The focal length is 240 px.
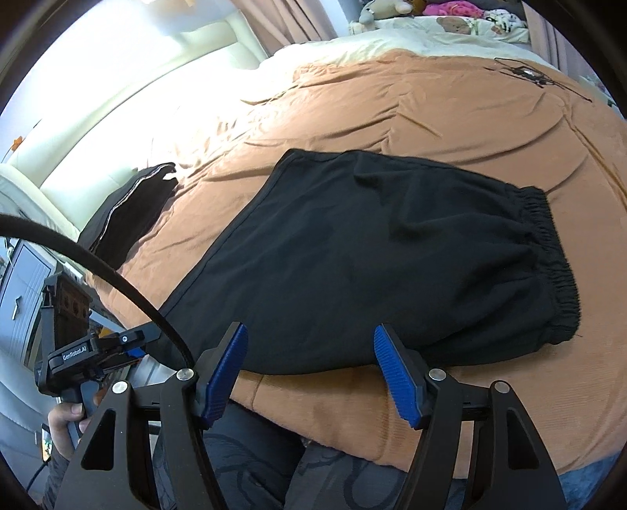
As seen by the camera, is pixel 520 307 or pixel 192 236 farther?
pixel 192 236

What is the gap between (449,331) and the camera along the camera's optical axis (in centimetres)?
11.4

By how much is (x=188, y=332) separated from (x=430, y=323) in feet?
0.747

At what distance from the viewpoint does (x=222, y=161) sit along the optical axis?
0.553 metres

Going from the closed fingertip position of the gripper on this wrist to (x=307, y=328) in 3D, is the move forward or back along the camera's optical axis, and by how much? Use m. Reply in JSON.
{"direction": "forward", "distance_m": 0.049}

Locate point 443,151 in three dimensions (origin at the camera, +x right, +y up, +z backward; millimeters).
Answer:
(178, 152, -277)

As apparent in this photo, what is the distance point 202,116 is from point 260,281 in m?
0.803

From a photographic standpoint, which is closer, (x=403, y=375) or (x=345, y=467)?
(x=403, y=375)

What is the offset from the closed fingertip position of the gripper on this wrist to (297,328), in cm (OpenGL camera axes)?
(-1.1, -1.0, -5.3)

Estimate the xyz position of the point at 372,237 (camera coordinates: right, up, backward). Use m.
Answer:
(0.051, 0.022, -0.200)

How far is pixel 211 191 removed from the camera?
17.81 inches

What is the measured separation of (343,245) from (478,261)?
11.6cm

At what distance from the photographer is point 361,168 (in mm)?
266

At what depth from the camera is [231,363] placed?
0.087m

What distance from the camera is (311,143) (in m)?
0.404

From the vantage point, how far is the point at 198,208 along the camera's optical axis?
16.66 inches

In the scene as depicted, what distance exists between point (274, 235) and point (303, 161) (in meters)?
0.133

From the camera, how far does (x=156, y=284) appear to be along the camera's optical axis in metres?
0.341

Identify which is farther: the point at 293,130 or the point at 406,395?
the point at 293,130

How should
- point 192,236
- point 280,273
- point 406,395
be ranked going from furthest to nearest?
point 192,236, point 280,273, point 406,395

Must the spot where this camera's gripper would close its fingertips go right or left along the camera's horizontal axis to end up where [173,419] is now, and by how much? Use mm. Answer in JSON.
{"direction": "left", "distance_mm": 39}

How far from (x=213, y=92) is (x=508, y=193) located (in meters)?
1.094

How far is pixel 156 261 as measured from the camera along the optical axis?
382 mm

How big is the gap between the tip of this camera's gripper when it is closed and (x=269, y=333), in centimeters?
7.1

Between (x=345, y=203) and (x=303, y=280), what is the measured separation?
9.3 centimetres

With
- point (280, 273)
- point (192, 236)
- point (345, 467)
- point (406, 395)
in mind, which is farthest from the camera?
point (192, 236)

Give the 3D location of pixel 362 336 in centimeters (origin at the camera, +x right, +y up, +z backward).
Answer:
(3.2, -4.4, -15.0)
